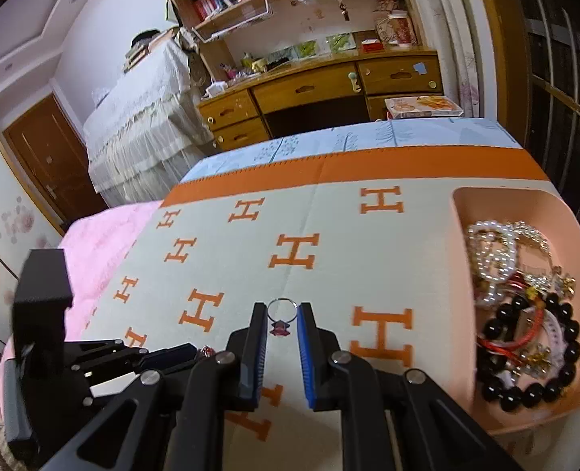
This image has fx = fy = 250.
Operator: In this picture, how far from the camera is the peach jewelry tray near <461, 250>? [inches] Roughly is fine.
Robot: ~5 inches
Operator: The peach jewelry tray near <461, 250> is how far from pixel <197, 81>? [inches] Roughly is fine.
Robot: ~61 inches
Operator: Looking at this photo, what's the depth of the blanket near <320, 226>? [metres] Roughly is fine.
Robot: ~0.26 metres
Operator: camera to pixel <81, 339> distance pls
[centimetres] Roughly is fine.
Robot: ~26 centimetres
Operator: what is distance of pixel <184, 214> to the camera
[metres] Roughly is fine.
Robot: ~0.39 metres
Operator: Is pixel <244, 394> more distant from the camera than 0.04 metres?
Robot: yes
